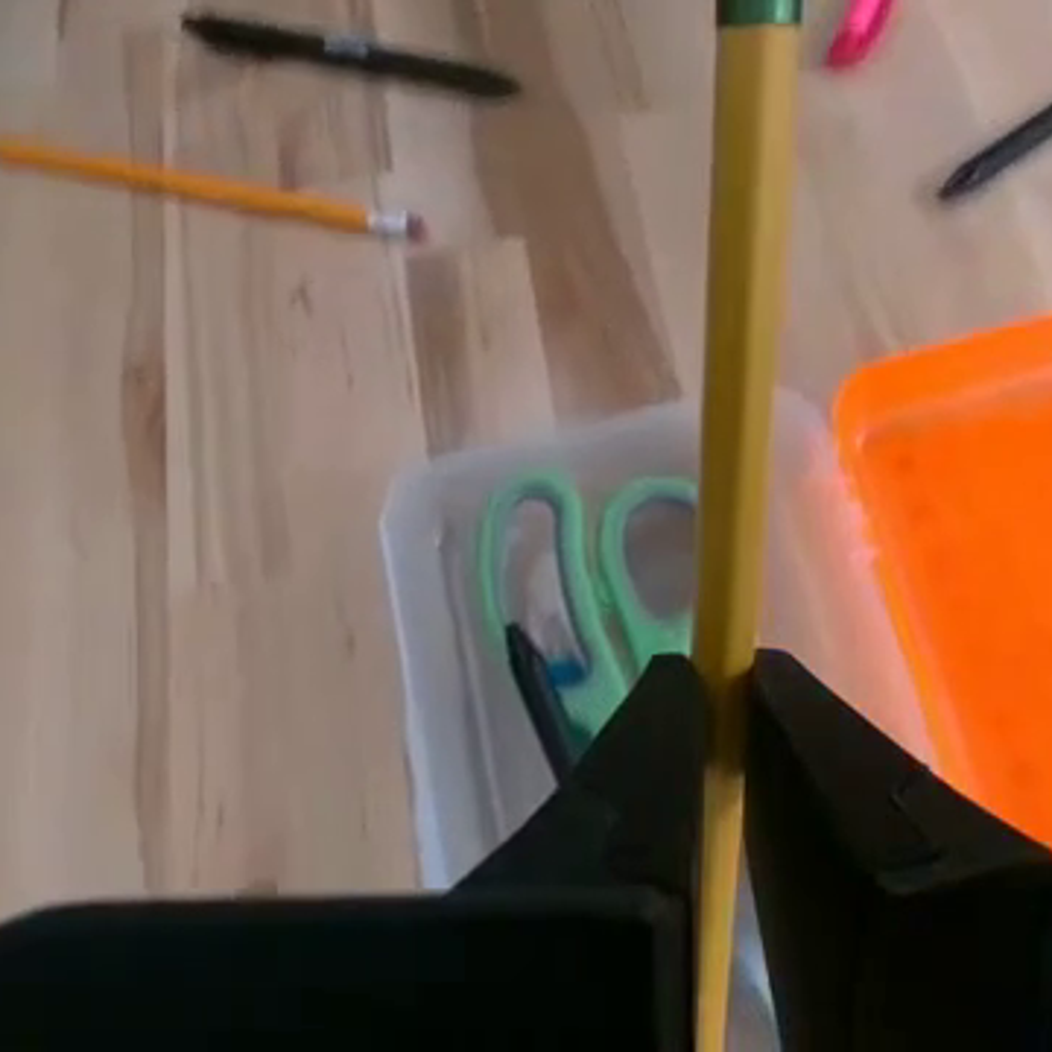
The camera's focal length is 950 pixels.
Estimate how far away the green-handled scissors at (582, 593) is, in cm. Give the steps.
True size ≈ 6.4 cm
Edges: (576, 737), (586, 515)
Apparent size = √((586 - 576)² + (737 - 515)²) = 222 px
Depth = focal length × true size / apparent size = 950 × 6.4 / 222 = 27.4 cm
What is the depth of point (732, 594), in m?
0.098
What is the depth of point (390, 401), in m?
0.323
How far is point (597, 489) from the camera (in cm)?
28.2
